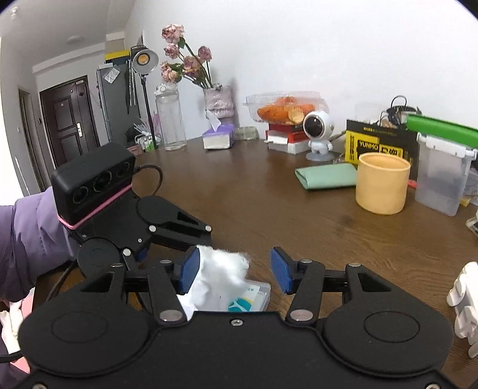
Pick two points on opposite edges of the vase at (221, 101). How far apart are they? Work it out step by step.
True span ≈ 12.4 cm
Edges: (204, 103), (232, 100)
Span in pixels = √((232 - 204)² + (103 - 100)²) = 28 px
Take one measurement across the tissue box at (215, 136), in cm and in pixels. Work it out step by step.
True span ≈ 11.4 cm
Edges: (202, 136), (233, 136)
Span in pixels = 233 - 202 = 31 px
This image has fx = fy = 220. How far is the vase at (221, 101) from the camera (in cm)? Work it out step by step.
Depth = focal length · true span / span in pixels = 220 · 12.4 / 28 = 97.4 cm
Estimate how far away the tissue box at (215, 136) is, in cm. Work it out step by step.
Depth = focal length · true span / span in pixels = 220 · 11.4 / 31 = 80.9 cm
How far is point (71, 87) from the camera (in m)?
2.995
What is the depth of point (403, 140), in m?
0.373
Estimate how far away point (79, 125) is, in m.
3.319
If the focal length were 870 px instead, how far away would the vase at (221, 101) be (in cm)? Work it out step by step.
Depth = focal length · true span / span in pixels = 870 · 12.4 / 28 = 385.3 cm
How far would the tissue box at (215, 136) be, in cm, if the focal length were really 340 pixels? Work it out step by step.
Depth = focal length · true span / span in pixels = 340 · 11.4 / 31 = 125.0 cm
